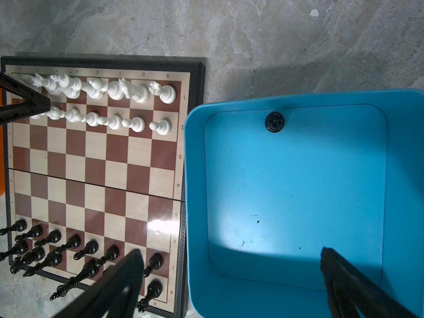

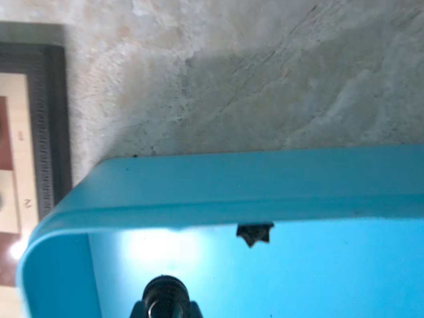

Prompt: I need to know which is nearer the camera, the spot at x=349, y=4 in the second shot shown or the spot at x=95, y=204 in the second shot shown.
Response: The spot at x=95, y=204 in the second shot shown

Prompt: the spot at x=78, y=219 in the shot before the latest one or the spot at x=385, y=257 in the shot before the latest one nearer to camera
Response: The spot at x=385, y=257 in the shot before the latest one

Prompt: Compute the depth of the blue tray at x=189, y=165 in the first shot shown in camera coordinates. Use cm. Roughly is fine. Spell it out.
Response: Sixteen centimetres

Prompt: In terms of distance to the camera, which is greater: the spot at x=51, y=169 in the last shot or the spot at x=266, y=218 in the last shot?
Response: The spot at x=51, y=169 in the last shot

